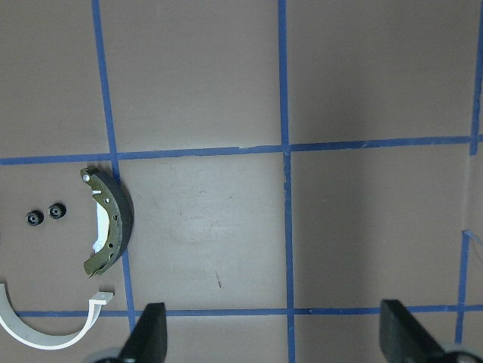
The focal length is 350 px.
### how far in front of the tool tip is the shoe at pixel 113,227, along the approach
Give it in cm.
32 centimetres.

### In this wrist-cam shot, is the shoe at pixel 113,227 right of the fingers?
Nope.

